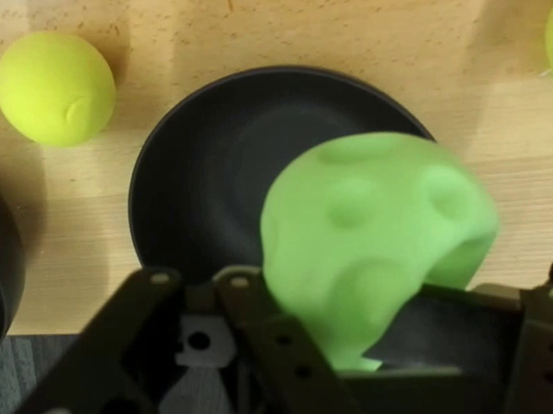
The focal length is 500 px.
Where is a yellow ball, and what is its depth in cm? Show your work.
Pixel: (55, 81)
Edge pixels: (47, 143), (63, 34)
Apparent size = sqrt((63 - 47)^2 + (143 - 34)^2) = 110 px
Physical size: about 5.6 cm
Distance = focal length * physical size / apparent size = 500 * 5.6 / 110 = 25.5 cm
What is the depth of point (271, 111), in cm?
28.4
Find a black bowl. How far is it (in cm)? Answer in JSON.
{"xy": [222, 144], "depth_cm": 29.6}
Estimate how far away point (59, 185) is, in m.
0.34
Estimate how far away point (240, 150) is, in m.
0.30
